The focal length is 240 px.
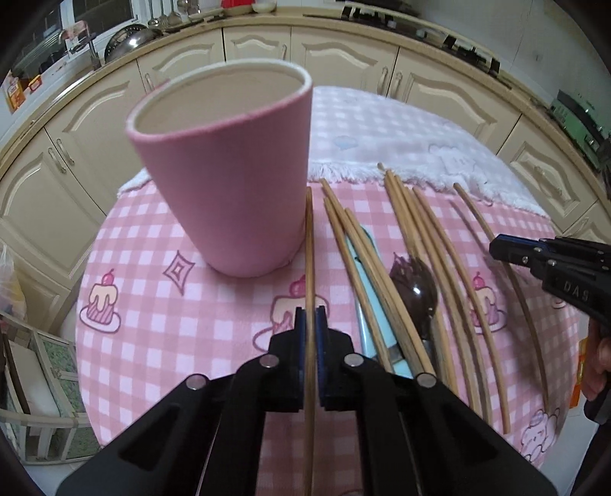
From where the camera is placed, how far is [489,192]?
203 millimetres

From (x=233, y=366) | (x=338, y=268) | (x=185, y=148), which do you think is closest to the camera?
(x=185, y=148)

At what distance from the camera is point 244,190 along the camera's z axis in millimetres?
86

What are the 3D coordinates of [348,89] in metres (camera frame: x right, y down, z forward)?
(0.062, -0.258, 0.295)

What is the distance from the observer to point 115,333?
12.2 cm

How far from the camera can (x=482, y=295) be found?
153 millimetres

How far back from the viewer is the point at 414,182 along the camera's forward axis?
0.202 m

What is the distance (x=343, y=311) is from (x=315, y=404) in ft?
0.199

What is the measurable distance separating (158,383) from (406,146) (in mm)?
314

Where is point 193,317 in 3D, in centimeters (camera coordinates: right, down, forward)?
(-7.4, 4.0, 13.6)

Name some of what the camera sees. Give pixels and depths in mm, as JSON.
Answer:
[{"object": "pink checked counter cloth", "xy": [153, 305], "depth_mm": 136}, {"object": "spoon", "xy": [416, 294], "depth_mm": 146}, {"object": "tall pink cylindrical cup", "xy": [225, 172], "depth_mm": 74}]

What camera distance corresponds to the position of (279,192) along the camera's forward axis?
98 millimetres

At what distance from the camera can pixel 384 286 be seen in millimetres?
143

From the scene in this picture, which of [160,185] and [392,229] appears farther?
[392,229]

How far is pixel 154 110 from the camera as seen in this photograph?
79 millimetres

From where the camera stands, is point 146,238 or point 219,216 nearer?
point 219,216

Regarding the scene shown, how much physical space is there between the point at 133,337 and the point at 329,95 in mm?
359

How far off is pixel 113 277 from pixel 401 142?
1.032ft
